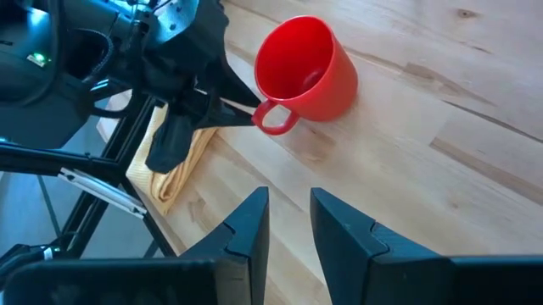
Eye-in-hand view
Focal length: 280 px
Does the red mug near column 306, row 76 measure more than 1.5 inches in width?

yes

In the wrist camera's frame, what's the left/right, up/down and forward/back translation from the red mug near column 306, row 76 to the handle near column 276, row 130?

1.4 inches left, 2.6 inches down and 0.0 inches back

